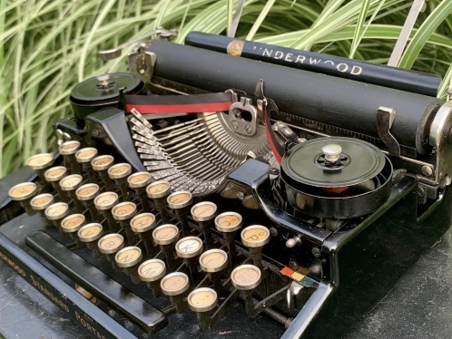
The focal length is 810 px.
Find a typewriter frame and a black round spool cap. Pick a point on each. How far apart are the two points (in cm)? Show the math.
Typewriter frame: at (308, 333), depth ≈ 36.8 cm
Black round spool cap: at (346, 174), depth ≈ 37.1 cm
Offset in the image plane ≈ 7.4 cm
Depth offset = 37.1 − 36.8 = 0.3 cm
Distance = √(offset in the image plane² + depth offset²) = √(7.4² + 0.3²) = 7.4 cm
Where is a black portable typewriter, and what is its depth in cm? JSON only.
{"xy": [233, 210], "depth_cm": 41.4}
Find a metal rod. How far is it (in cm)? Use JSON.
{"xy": [409, 24], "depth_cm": 42.0}
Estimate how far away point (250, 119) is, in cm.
44.1
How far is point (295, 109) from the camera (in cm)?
42.5
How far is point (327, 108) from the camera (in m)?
0.413
